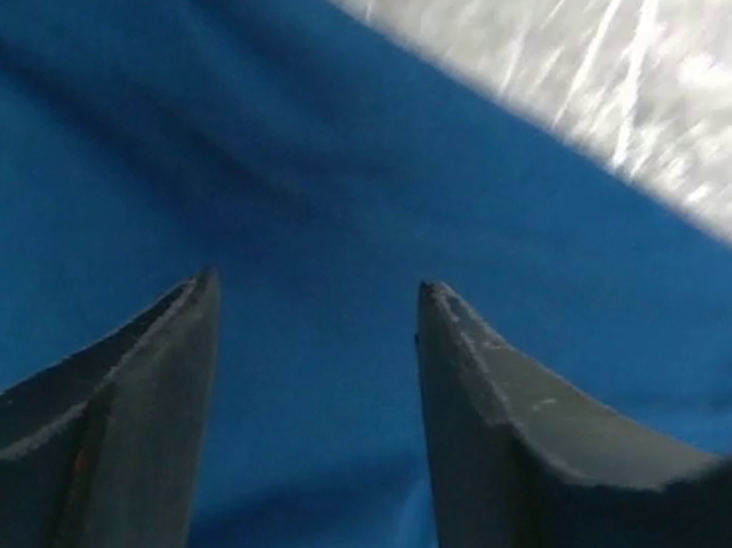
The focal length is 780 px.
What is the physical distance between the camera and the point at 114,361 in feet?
0.33

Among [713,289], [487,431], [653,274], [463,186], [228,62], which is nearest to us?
[487,431]

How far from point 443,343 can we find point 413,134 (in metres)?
0.11

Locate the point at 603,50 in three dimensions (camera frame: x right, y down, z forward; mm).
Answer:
(75, -71, 243)

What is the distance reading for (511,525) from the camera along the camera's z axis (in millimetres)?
70

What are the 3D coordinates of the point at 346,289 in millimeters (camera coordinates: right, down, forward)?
(-6, 4, 225)

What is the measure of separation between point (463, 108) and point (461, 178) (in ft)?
0.07

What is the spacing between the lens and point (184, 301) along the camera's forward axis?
5.04 inches

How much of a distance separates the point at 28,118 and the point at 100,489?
11.5 centimetres

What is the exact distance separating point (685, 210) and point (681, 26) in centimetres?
6.9

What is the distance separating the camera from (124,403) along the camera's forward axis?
92 mm

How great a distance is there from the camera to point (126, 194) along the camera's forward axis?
188mm

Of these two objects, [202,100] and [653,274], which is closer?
[202,100]

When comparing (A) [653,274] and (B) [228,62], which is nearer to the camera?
(B) [228,62]

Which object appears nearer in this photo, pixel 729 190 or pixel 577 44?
pixel 577 44

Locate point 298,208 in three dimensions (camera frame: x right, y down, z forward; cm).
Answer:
(-1.8, -1.8, 20.8)

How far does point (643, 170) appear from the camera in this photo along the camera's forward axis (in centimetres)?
27.1

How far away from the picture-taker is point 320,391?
0.23 meters

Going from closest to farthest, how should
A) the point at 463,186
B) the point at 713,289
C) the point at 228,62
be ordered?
the point at 228,62 → the point at 463,186 → the point at 713,289

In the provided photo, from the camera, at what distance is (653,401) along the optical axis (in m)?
0.31

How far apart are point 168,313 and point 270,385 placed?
110 millimetres

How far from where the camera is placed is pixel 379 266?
227 millimetres
